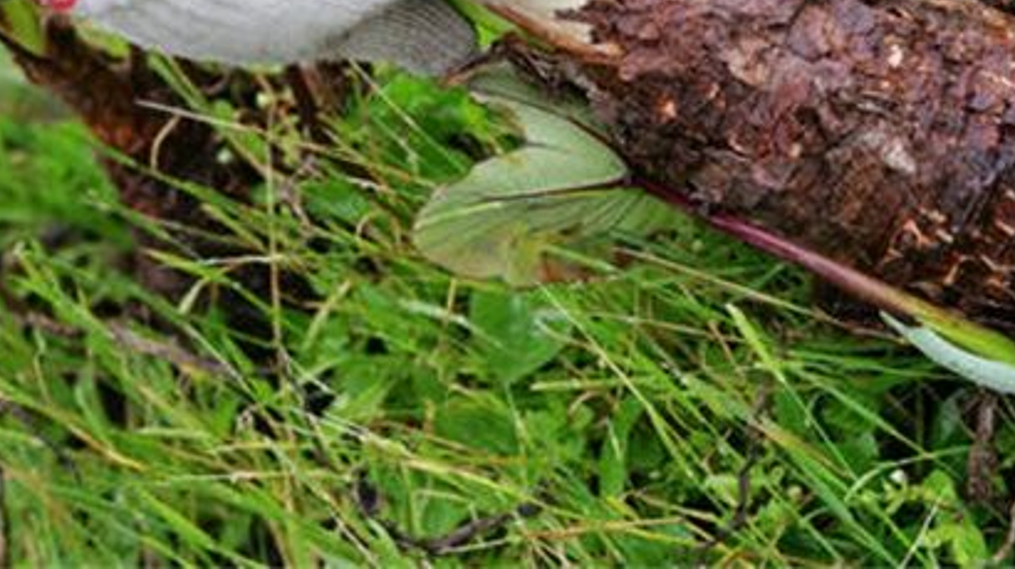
[request] If I'm looking through this camera, how far away is the brown root vegetable, in centimetres? No need to be exact. Digits only.
[reply] 95
[request] Depth to the broad green leaf @ (531, 194), please. I need it in centimetres. No need to be exact. Digits only.
[reply] 95
[request] Looking at this photo, what's the depth of the spot at pixel (642, 137), in centimetres? No need to be exact. Digits only.
[reply] 96
